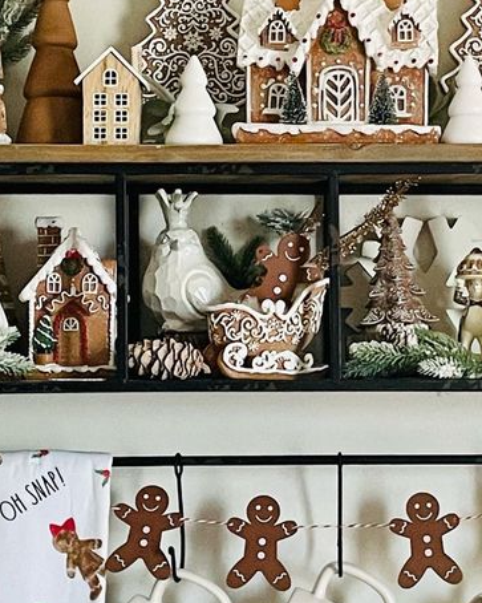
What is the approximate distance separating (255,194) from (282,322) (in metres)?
0.22

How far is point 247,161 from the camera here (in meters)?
1.46

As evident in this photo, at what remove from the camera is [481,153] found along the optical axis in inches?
56.7

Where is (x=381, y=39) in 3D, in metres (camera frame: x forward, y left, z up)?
(1.50, -0.16, 0.29)

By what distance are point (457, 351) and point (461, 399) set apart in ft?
0.53

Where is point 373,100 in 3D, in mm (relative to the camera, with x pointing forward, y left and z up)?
(1497, -146, 222)

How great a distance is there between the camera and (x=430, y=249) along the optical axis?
1.60m

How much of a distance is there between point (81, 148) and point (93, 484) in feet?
1.25

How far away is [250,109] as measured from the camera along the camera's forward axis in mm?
1517

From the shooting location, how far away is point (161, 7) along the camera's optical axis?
158 centimetres

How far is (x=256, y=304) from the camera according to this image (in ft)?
4.86

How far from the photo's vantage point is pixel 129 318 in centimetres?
158

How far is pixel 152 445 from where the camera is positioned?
5.32 feet

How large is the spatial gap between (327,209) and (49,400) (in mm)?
414

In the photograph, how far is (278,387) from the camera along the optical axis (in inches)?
57.3

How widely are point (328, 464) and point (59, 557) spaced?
32 cm

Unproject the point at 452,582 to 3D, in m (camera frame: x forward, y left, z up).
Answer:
(1.51, -0.23, -0.31)

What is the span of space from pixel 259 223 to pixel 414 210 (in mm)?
185
